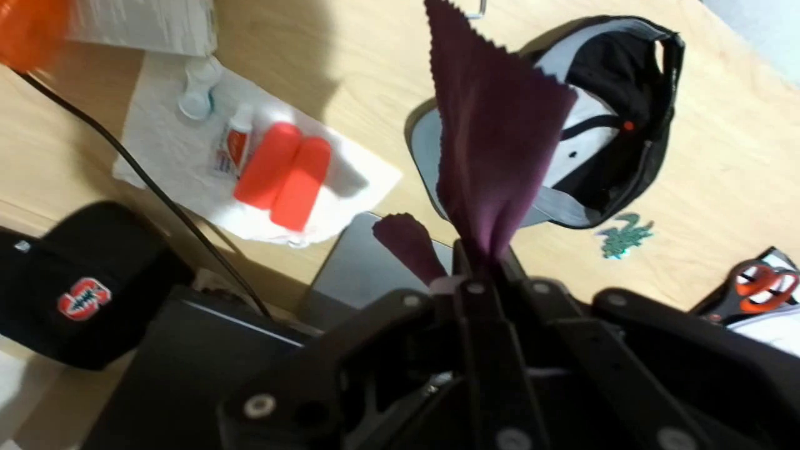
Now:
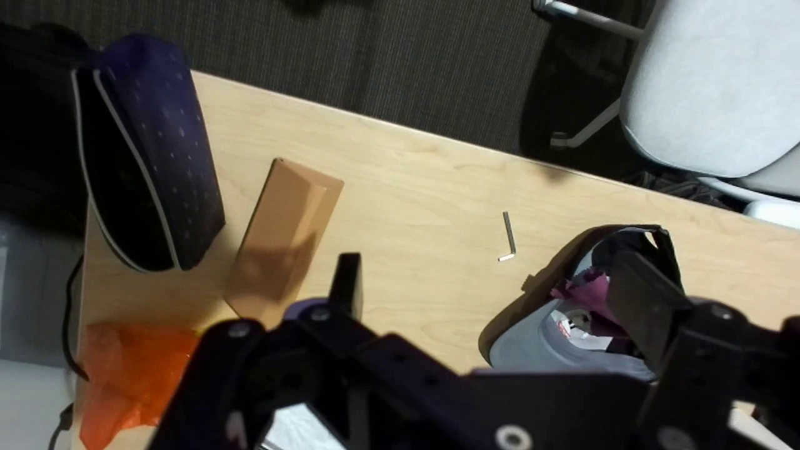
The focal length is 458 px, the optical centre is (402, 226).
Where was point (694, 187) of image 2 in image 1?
hidden
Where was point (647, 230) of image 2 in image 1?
[660, 35]
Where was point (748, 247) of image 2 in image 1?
[771, 123]
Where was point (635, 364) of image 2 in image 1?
[575, 209]
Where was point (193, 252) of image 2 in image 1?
out of view
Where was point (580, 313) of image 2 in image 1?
hidden
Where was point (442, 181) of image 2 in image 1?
out of view
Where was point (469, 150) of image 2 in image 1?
out of view
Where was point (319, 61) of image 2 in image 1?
out of view
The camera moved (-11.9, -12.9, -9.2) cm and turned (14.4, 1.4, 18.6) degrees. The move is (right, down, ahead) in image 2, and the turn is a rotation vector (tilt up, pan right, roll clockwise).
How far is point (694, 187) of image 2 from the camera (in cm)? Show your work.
In image 1: hidden, so can't triangulate
Depth ≈ 121.5 cm
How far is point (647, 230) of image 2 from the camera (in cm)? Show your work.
In image 1: (660, 35)
Lens distortion: small
With the camera's turn undone = (660, 35) rotated by (-14.4, -1.4, -18.6) degrees = (575, 97)
Disparity in y = 97 − 230 = -133 px
Pixels from centre = 97 − 226 = -129 px
Depth = (focal length × move down − pixels from centre × move ahead) ÷ disparity = (458 × (-12.9) − (-129) × (-9.2)) ÷ (-133) = (-5908.2 − 1186.8) ÷ (-133) = -7095 ÷ (-133) = 53.3 cm
